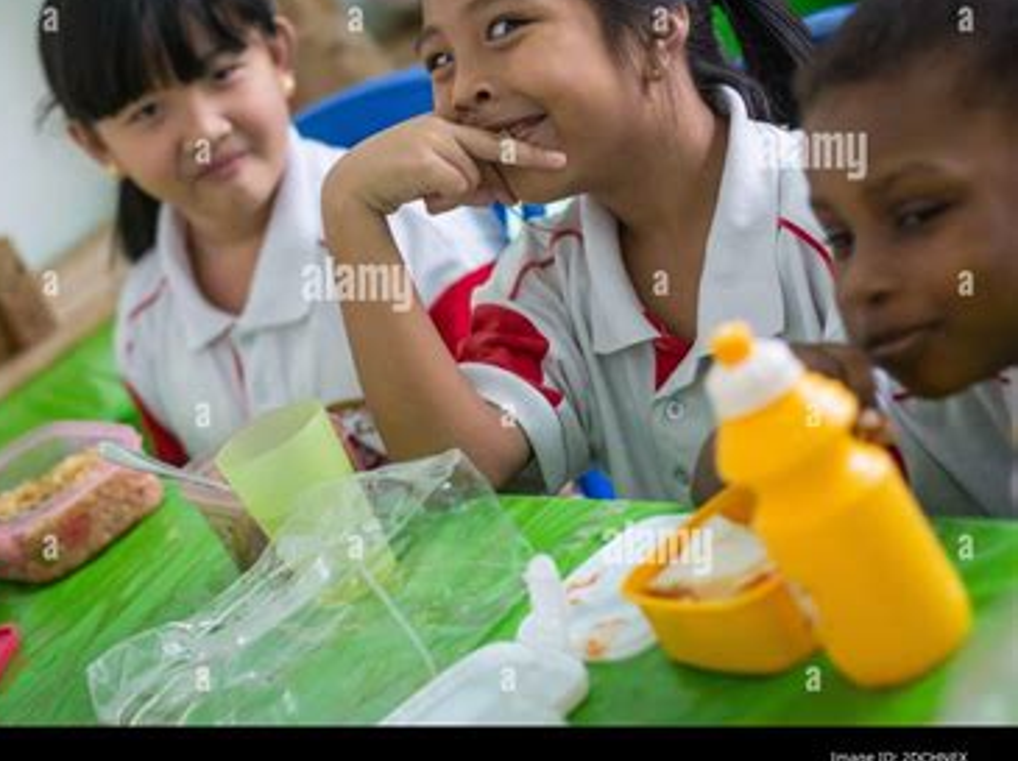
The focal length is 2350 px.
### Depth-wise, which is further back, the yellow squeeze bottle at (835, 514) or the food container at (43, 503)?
Probably the food container.

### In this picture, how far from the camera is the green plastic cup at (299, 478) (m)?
Roughly 1.362 meters.

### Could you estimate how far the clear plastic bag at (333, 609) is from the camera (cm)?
131.2 centimeters, roughly.

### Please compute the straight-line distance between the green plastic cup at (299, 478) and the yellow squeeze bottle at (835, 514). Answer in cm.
About 40.1 centimeters, straight-line.

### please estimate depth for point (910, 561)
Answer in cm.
I'd say 106.5 centimeters.

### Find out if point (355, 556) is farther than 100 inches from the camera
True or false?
false

